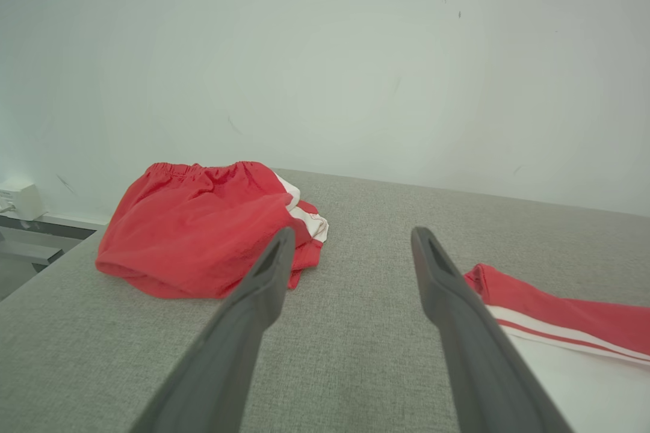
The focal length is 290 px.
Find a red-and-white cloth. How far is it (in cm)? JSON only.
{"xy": [200, 215], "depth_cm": 26.1}
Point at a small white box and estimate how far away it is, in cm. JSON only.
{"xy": [32, 209], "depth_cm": 69.7}
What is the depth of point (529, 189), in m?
0.59
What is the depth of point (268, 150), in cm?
59.3
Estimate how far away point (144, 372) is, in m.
0.18
